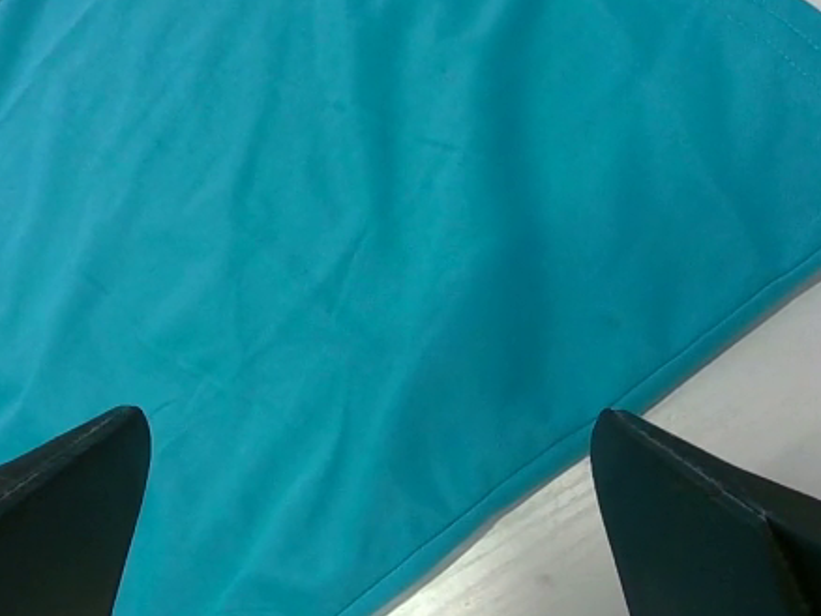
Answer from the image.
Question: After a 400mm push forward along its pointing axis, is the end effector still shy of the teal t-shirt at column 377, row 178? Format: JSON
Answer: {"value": false}

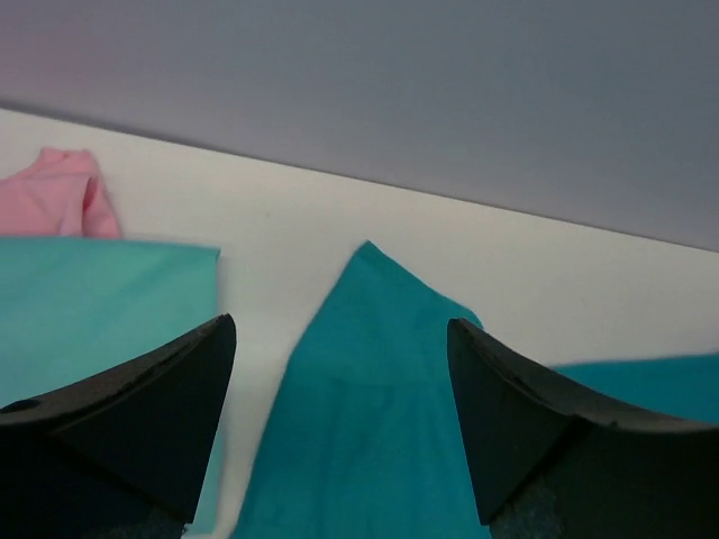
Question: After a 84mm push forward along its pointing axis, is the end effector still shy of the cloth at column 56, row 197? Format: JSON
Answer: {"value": true}

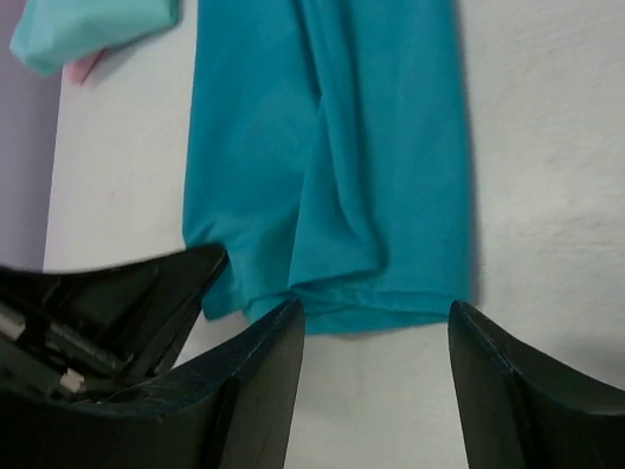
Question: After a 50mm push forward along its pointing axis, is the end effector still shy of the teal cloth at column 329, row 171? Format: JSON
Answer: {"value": true}

